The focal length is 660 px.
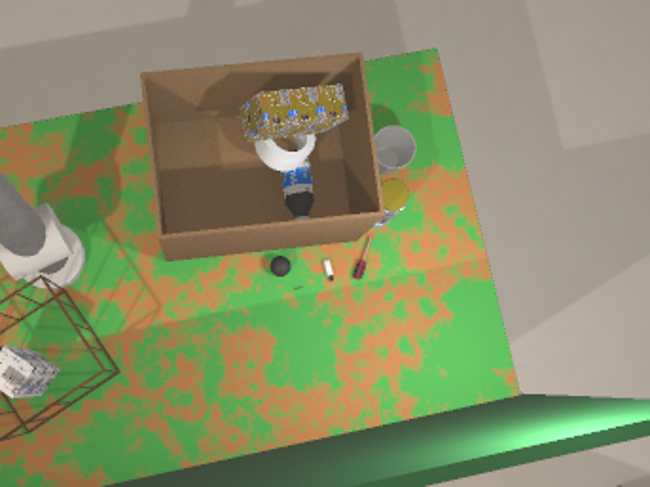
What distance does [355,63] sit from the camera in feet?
4.204

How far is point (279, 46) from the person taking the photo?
214.5 cm

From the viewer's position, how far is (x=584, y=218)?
220.2 centimetres

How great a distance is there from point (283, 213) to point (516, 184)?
1.042 m

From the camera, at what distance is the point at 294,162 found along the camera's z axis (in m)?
1.308

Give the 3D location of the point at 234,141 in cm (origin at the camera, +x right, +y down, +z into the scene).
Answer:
(-19.4, -21.2, 141.0)

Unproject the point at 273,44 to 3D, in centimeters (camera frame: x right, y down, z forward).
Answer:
(-16.8, -61.2, 214.3)

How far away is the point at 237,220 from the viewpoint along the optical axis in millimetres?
1377

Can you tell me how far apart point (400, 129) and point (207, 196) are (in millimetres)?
413

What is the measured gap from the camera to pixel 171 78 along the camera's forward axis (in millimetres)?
1206

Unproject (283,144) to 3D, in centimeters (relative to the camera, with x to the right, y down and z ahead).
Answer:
(-9.2, -20.4, 142.7)

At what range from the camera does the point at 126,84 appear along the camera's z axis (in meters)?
2.035

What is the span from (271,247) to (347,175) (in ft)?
0.728

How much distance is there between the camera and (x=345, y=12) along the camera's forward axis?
7.235 feet

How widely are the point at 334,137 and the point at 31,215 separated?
2.187 feet

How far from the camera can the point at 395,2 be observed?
2240mm

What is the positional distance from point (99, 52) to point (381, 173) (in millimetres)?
1097
